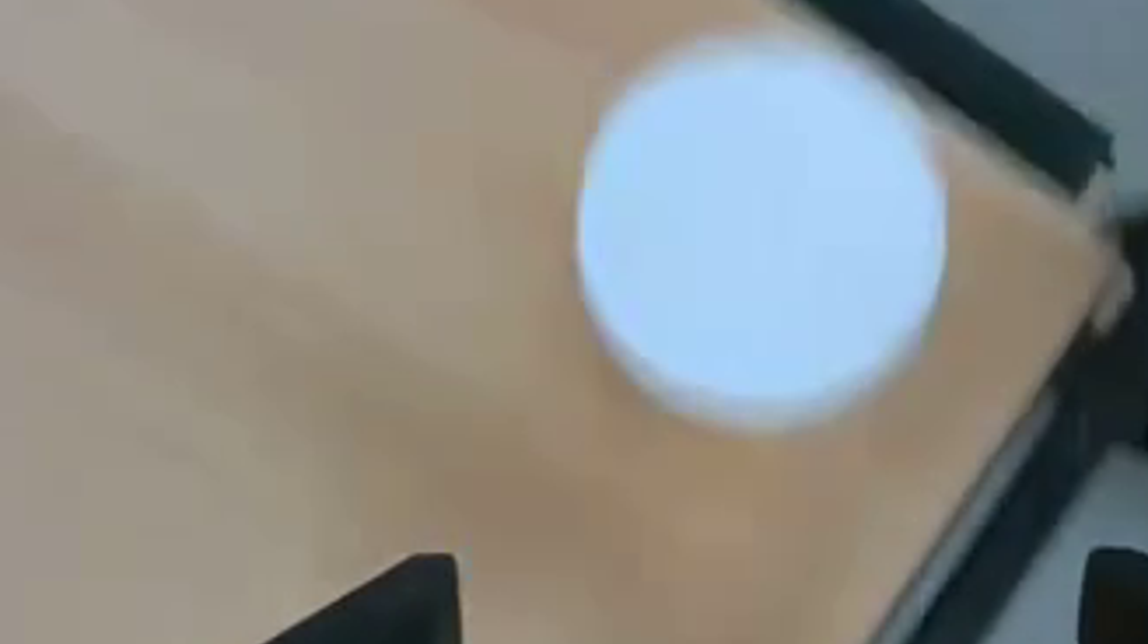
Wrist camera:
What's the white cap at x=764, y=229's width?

Somewhere near 4.4 cm.

